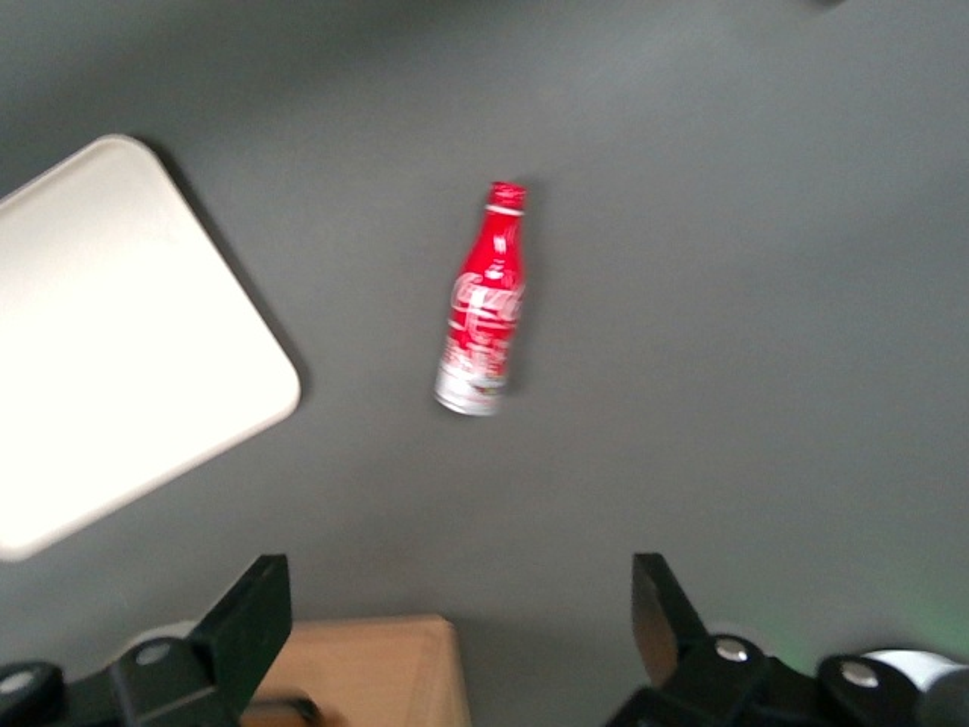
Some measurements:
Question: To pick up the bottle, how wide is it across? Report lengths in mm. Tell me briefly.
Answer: The bottle has a width of 58 mm.

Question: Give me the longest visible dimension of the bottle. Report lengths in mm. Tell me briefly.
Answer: At its longest, the bottle measures roughly 192 mm.

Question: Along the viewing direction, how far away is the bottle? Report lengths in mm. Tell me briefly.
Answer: The z-distance from the camera to the bottle is 463 mm.

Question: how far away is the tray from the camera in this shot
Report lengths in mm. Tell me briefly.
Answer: Along the camera's viewing axis, the tray is 514 mm out.

